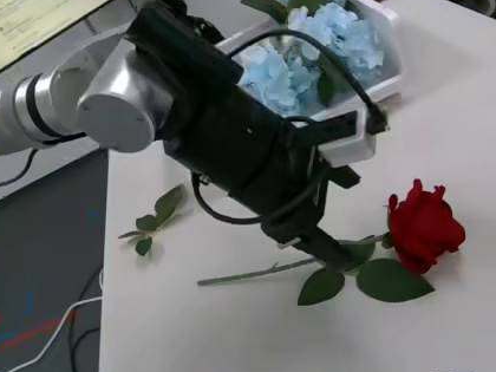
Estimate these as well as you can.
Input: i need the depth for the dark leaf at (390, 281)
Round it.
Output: That's 0.48 m.
